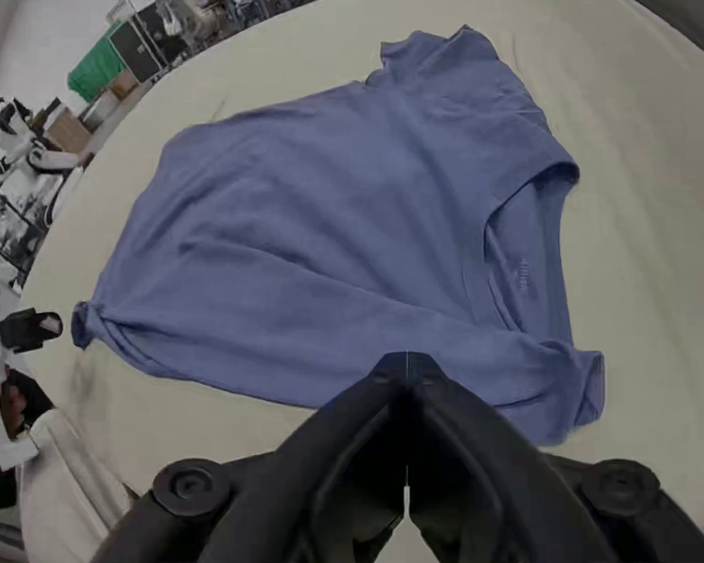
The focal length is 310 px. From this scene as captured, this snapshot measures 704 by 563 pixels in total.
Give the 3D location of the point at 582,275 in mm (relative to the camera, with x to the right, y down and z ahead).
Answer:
(172, 2, 193)

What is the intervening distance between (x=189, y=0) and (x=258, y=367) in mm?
4161

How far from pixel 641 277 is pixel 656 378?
81mm

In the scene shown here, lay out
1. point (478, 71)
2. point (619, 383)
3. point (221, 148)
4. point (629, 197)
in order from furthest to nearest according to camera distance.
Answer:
point (221, 148)
point (478, 71)
point (629, 197)
point (619, 383)

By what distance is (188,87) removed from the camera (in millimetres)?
829

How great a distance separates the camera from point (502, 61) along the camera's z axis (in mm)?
327

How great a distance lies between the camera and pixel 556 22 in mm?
333

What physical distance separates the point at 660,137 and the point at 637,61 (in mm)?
189

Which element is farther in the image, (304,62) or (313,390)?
(304,62)

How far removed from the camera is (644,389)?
144 millimetres

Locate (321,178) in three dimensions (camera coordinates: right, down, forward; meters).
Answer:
(-0.037, -0.115, 0.341)

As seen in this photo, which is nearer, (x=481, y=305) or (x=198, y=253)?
(x=481, y=305)

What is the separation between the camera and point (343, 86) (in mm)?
428

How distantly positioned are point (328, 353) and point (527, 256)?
17.7 cm

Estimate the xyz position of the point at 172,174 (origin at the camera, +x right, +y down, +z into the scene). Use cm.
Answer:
(-34.0, -18.0, 50.2)

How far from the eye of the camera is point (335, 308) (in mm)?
268

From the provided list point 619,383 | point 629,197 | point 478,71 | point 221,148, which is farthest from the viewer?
point 221,148

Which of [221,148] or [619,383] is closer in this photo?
[619,383]

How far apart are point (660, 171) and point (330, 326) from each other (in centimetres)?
34.6

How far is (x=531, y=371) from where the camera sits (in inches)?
7.42

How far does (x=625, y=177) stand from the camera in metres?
0.201

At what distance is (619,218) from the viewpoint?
0.192 m
